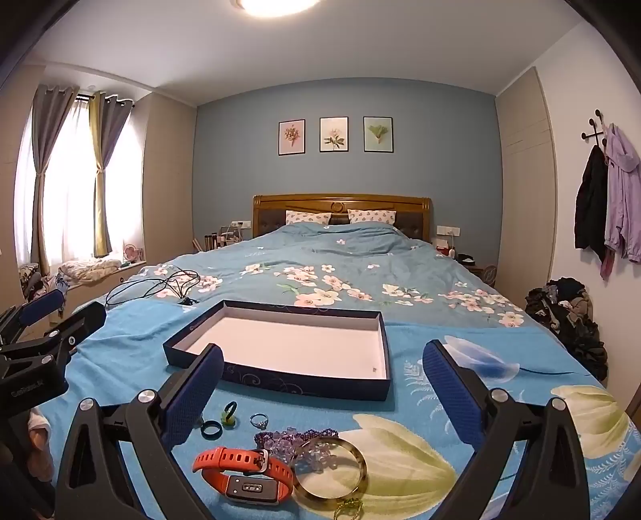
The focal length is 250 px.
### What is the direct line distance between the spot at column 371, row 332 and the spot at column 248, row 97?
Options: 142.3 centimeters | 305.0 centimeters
305.0 centimeters

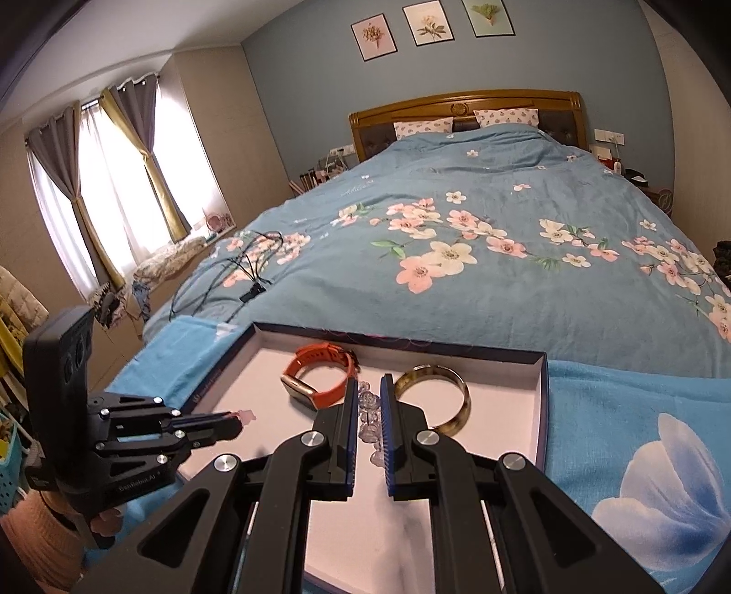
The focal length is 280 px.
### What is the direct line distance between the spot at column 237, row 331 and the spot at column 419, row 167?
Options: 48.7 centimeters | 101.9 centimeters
101.9 centimeters

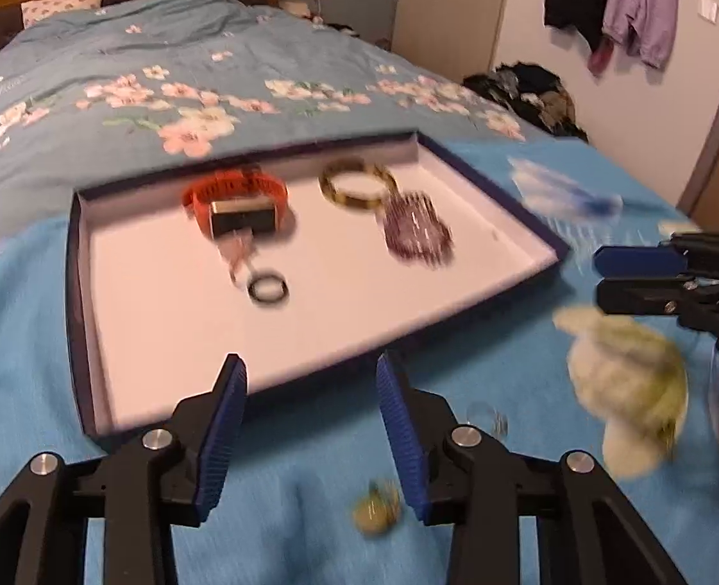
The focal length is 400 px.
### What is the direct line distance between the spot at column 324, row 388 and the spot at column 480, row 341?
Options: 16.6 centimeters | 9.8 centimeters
9.8 centimeters

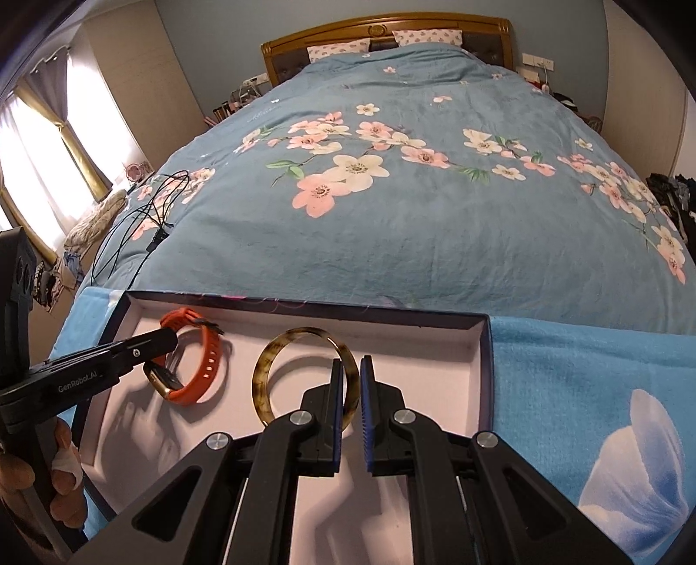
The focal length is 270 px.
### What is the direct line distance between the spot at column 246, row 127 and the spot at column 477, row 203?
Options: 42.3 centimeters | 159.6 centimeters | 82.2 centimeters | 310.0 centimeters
82.2 centimeters

